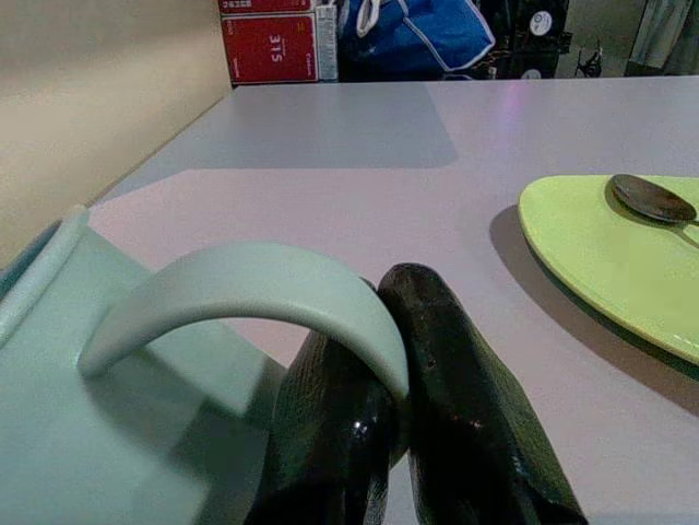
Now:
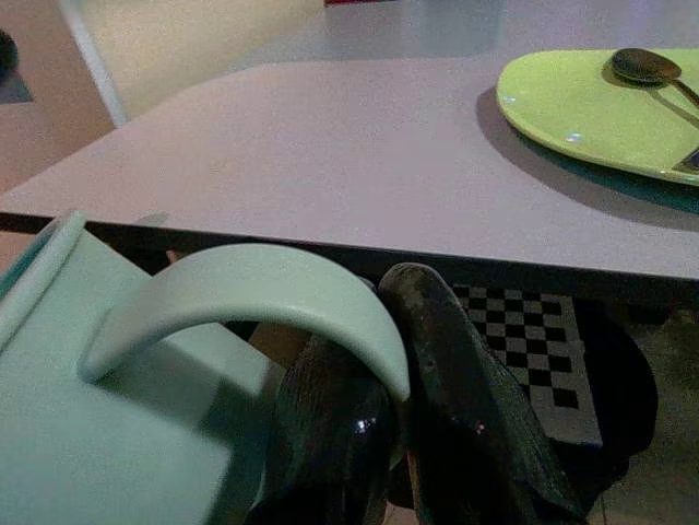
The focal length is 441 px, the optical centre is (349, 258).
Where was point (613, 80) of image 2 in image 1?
[623, 212]
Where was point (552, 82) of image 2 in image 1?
[573, 221]
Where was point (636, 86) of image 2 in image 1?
[655, 224]
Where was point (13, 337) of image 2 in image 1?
on the gripper
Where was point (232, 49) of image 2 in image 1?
[128, 146]
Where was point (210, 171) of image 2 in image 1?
hidden
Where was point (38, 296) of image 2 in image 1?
on the gripper
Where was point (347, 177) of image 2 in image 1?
hidden
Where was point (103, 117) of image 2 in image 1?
out of view
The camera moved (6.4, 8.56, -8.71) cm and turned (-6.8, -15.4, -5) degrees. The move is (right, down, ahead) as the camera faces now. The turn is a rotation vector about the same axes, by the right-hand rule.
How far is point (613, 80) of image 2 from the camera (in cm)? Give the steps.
Match in image 1: (623, 212)
Lens distortion: small
Without the rotation = (623, 212) rotated by (6.8, 15.4, 5) degrees = (841, 176)
Parallax in x = 841 - 613 = 228 px
Pixels from centre = 841 - 349 = 492 px
Depth = (focal length * move right - pixels from centre * move ahead) / parallax = (441 * 6.4 - 492 * (-8.71)) / 228 = (2822.4 - (-4285.32)) / 228 = 7107.72 / 228 = 31.2 cm
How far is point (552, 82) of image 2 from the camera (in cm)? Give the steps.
Match in image 1: (573, 221)
Lens distortion: small
Without the rotation = (573, 221) rotated by (6.8, 15.4, 5) degrees = (762, 184)
Parallax in x = 762 - 552 = 210 px
Pixels from centre = 762 - 349 = 413 px
Depth = (focal length * move right - pixels from centre * move ahead) / parallax = (441 * 6.4 - 413 * (-8.71)) / 210 = (2822.4 - (-3597.23)) / 210 = 6419.63 / 210 = 30.6 cm
